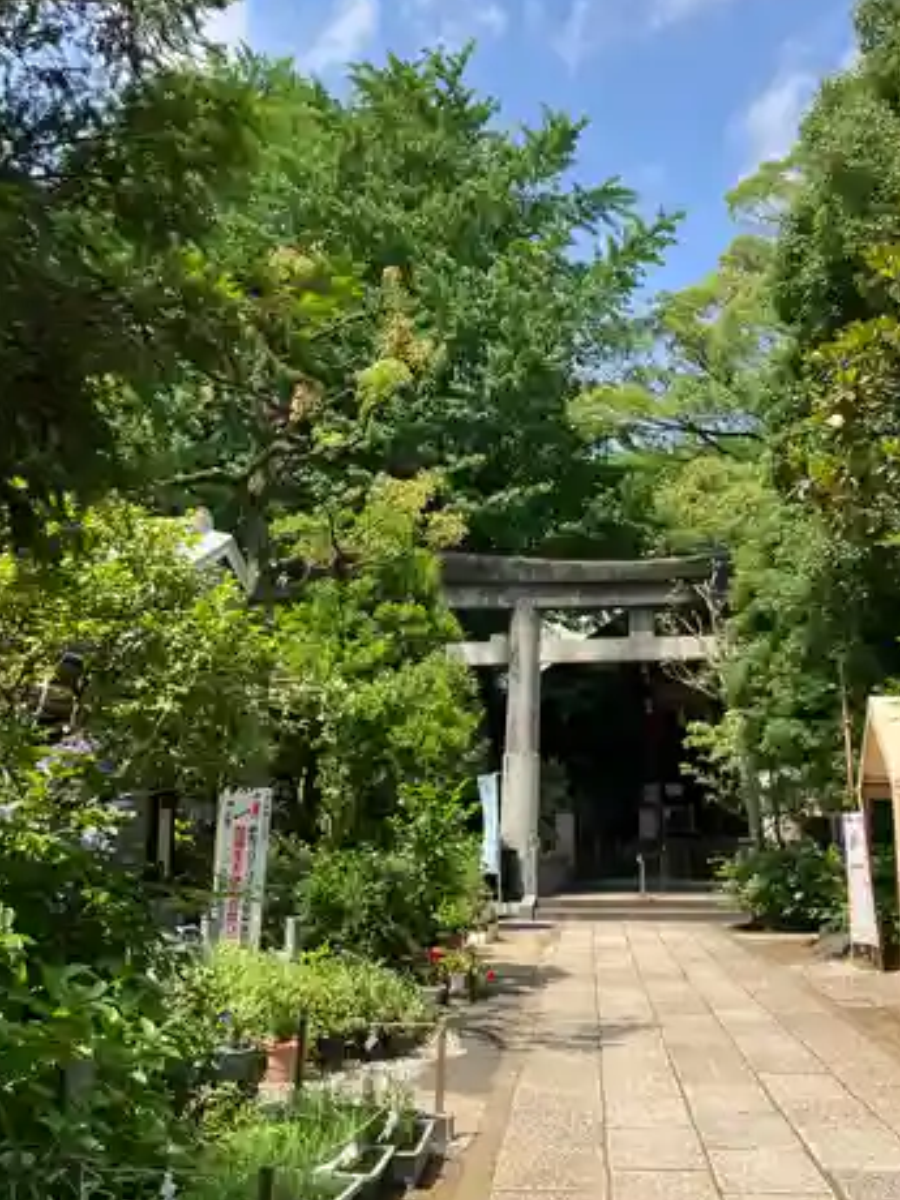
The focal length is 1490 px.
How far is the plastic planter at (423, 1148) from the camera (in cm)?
664.1
